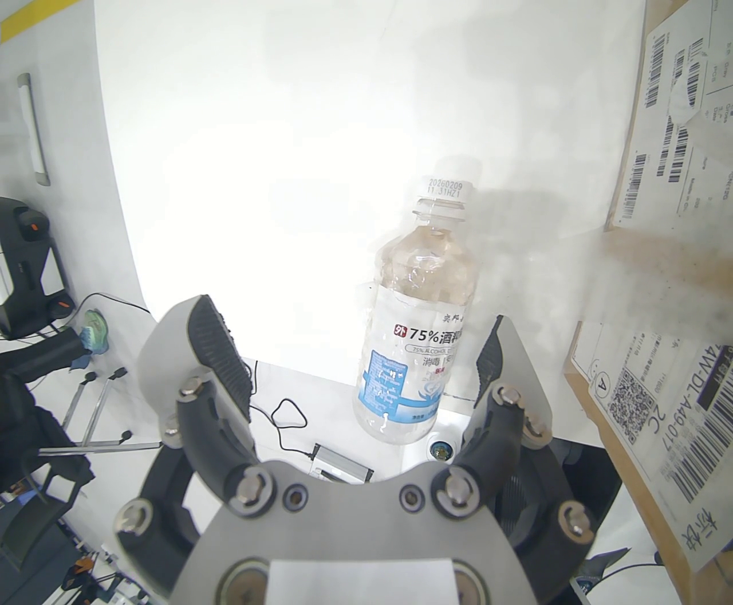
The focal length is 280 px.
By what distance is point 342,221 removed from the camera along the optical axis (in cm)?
21.3

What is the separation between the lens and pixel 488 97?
15.7cm

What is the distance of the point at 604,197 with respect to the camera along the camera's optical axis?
0.514 feet

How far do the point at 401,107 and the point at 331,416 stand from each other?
111.9 centimetres

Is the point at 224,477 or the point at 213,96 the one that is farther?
the point at 213,96

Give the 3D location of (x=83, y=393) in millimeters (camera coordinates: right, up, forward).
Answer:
(-1879, -611, 1759)

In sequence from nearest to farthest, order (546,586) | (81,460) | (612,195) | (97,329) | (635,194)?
1. (546,586)
2. (635,194)
3. (612,195)
4. (81,460)
5. (97,329)

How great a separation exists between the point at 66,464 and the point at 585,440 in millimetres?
1983

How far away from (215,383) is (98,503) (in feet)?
13.992

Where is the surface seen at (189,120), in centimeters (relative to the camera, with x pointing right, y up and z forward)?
(-14.1, 15.5, 21.9)

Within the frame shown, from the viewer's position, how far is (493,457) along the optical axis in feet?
0.231

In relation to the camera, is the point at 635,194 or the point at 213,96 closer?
the point at 635,194

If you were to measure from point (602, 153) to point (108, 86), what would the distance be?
0.400m

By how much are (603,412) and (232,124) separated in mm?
319

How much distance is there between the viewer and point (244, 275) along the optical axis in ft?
0.861

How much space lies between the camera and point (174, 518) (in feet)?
0.219

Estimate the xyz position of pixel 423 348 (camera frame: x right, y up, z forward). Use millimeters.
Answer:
(40, -26, 165)

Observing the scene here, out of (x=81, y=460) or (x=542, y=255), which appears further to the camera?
(x=81, y=460)

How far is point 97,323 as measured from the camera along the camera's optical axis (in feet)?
4.586

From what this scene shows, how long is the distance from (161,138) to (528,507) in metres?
0.344

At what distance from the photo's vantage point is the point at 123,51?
21.1 centimetres

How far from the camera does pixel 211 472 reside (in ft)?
0.215

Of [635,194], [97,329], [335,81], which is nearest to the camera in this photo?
[635,194]
